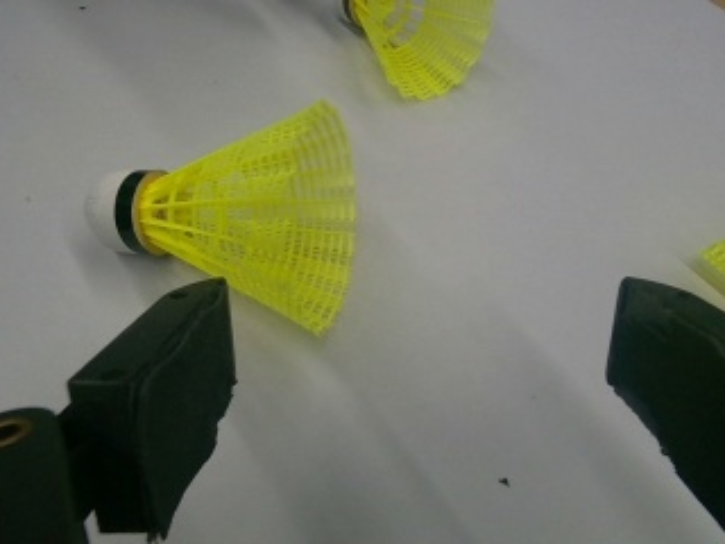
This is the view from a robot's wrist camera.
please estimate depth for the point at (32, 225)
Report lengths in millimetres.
167
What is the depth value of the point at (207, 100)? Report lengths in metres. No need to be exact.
0.21
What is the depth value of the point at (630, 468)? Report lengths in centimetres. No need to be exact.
14
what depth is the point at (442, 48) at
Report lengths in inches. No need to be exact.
9
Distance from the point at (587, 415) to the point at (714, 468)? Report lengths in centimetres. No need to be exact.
9
